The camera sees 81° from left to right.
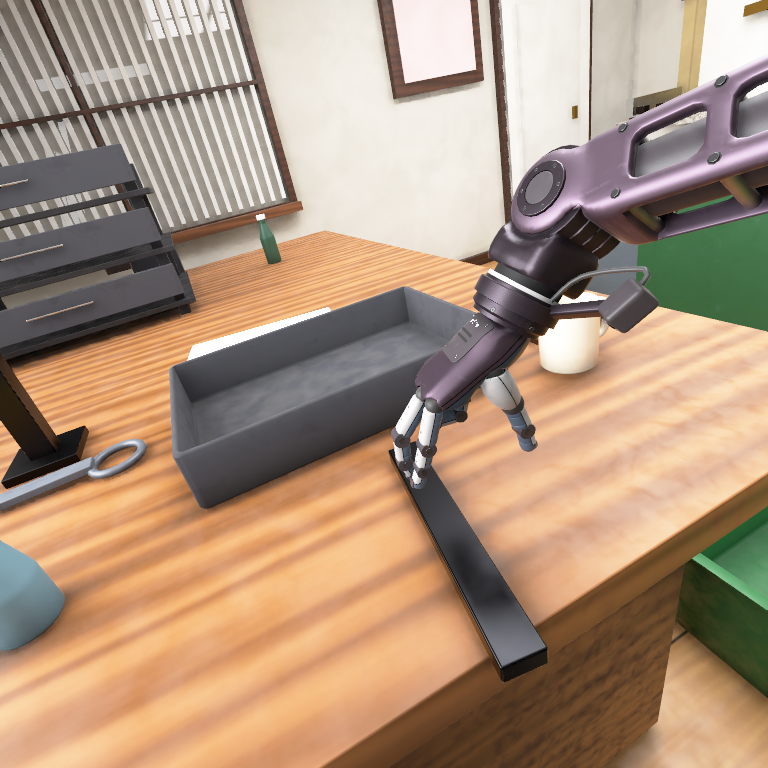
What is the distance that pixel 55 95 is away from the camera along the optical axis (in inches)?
101.16

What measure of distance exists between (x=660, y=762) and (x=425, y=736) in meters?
0.95

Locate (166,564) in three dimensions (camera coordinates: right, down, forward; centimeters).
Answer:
(-22.0, 18.2, 45.0)

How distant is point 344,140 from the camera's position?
3360mm

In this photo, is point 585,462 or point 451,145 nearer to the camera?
point 585,462

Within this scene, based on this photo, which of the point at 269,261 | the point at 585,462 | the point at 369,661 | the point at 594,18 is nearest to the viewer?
the point at 369,661

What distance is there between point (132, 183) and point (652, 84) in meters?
4.83

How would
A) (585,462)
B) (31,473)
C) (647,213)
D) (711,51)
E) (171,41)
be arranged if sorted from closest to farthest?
(647,213), (585,462), (31,473), (171,41), (711,51)

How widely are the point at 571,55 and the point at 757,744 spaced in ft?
15.16

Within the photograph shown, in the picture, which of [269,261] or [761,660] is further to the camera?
[269,261]

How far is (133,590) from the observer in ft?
1.41

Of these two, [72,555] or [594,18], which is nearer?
[72,555]

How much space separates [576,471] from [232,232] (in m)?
3.33

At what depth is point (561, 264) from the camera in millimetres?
291

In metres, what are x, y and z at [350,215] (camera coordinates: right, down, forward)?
(-0.269, -1.355, 3.581)

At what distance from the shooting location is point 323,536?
0.44 m

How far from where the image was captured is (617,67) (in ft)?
13.50

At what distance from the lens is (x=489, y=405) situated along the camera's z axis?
579 millimetres

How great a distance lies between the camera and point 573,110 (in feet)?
12.97

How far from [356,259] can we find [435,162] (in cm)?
269.3

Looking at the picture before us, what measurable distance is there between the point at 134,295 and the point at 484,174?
353.2cm

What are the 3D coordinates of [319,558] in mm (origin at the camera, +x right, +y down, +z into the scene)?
(-60, 163, 416)

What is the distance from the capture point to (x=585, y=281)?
0.31 metres
